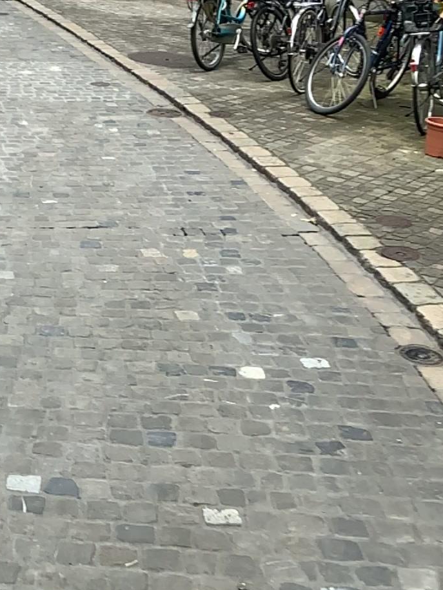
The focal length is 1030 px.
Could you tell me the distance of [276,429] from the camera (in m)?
3.35

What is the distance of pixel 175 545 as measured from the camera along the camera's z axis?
268cm

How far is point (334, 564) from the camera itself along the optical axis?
2.69 m

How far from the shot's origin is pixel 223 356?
3833 mm

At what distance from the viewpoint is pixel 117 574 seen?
2531 millimetres

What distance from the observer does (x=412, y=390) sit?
3733 millimetres

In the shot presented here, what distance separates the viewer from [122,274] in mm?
4487

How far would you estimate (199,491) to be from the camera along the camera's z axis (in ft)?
9.62

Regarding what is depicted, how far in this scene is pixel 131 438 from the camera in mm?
3172
